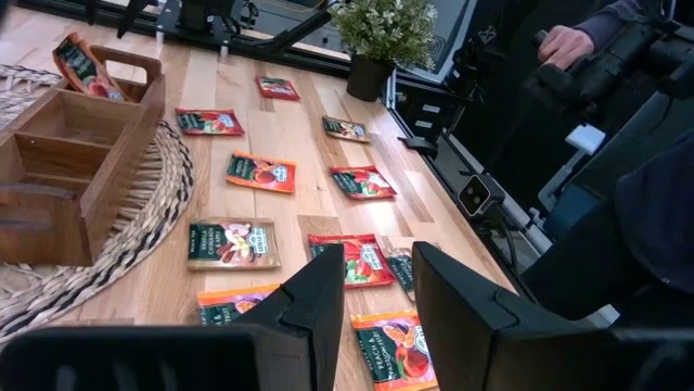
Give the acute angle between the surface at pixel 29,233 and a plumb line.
3°
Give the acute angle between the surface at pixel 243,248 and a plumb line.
89°
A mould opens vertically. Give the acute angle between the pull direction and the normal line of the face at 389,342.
1°
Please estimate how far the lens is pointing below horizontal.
35°
